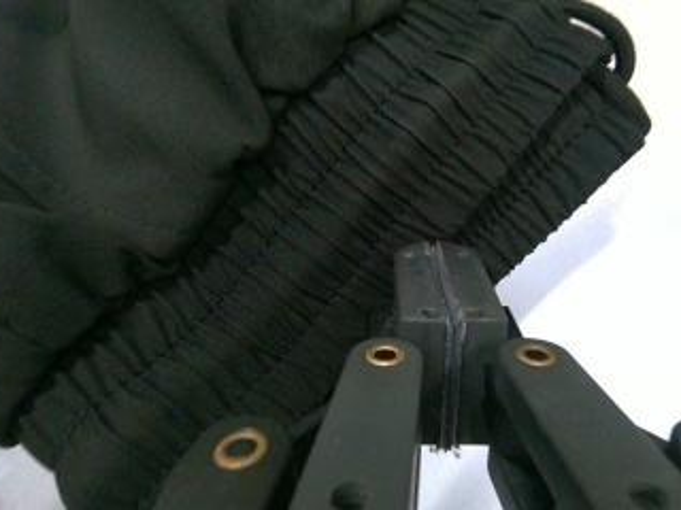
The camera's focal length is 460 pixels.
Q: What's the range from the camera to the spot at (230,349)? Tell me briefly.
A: Around 122 millimetres.
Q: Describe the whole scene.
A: A dark garment with a gathered elastic band lies on a white surface, with the band running diagonally across the view. A dark gripper with brass-coloured rings at its joints reaches in from the bottom, its jaws closed together near the band. A dark cord loop sticks out at the upper right end of the garment.
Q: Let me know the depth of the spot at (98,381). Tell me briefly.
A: It's 120 millimetres away.
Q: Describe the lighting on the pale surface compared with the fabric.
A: The pale surface is bright and nearly washed out, while the fabric looks much darker with softer detail.
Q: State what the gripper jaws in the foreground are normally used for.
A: They are normally used for grasping, holding and moving objects.
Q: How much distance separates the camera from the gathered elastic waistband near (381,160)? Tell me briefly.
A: I'd say 116 millimetres.
